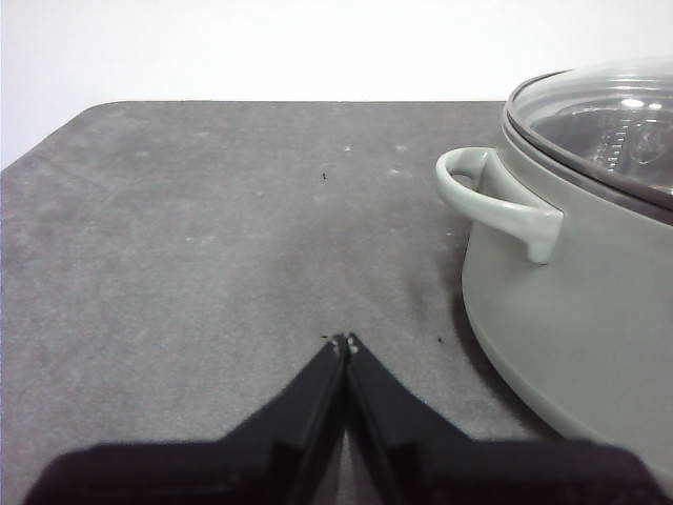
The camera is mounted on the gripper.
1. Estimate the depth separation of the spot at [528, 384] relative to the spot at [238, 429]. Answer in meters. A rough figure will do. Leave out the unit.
0.15
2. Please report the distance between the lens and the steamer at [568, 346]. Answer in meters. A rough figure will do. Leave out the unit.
0.21
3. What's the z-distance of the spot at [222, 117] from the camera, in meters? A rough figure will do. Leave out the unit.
0.68
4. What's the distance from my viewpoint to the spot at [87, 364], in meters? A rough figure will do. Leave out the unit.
0.29
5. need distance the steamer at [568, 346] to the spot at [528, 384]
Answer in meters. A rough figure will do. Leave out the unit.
0.04
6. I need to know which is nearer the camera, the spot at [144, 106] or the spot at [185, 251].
spot at [185, 251]
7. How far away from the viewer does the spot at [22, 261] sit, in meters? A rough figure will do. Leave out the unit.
0.38
